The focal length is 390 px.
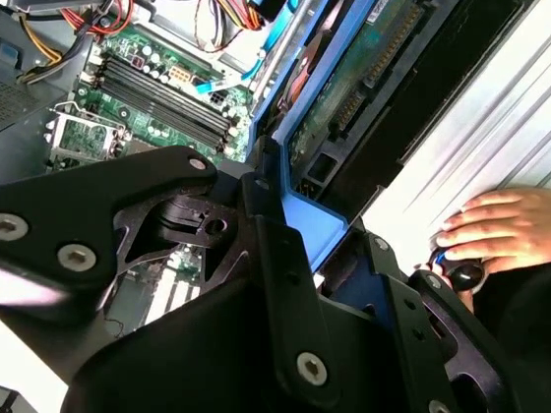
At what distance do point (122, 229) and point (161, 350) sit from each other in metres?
0.04

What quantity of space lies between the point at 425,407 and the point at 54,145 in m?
0.41

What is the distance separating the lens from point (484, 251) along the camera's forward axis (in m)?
0.44

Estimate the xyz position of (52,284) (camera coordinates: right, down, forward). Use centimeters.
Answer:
(-3.5, 1.2, 6.1)

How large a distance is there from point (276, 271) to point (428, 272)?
0.07 meters

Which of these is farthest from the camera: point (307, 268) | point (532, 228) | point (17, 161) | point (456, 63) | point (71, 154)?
point (532, 228)

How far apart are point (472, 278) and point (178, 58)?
41.2 centimetres

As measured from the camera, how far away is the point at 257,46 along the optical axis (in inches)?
14.61

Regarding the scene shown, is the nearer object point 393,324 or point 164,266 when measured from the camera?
point 393,324

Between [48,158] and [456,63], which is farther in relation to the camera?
[48,158]

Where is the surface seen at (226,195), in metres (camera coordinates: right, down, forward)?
(-0.014, -0.003, 0.115)

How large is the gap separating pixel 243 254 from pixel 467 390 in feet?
0.23

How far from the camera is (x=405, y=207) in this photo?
474 millimetres

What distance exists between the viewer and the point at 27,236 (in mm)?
65

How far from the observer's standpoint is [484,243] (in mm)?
444

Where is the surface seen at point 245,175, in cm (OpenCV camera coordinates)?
(-0.9, -1.0, 12.1)

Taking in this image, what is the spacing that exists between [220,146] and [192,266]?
17.4 centimetres

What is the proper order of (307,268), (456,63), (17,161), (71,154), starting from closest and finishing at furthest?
(307,268) < (456,63) < (17,161) < (71,154)

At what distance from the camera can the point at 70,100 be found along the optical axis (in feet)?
1.29

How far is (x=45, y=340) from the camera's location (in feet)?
0.21

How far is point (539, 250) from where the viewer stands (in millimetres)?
441

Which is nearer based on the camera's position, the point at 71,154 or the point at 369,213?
the point at 71,154

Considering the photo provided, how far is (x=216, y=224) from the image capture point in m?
0.11
